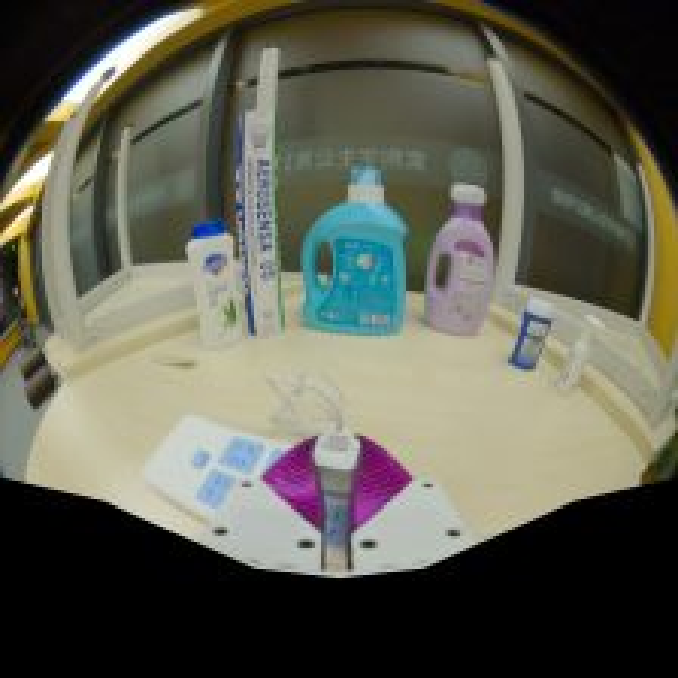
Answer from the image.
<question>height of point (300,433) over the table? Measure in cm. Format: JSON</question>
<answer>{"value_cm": 0.0}</answer>
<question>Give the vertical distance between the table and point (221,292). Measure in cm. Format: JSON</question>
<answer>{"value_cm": 9.3}</answer>
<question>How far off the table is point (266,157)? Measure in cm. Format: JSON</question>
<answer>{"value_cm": 30.2}</answer>
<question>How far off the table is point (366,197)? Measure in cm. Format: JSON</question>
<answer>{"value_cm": 23.3}</answer>
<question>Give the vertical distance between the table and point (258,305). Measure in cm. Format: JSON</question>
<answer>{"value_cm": 5.9}</answer>
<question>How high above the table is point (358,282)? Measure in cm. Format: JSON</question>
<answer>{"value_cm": 9.7}</answer>
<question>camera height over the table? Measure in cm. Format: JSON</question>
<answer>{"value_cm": 21.4}</answer>
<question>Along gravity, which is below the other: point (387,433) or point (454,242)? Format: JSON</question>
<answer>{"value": "point (387,433)"}</answer>
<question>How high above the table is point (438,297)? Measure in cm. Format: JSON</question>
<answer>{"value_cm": 6.5}</answer>
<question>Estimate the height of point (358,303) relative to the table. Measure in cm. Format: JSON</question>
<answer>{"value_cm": 6.1}</answer>
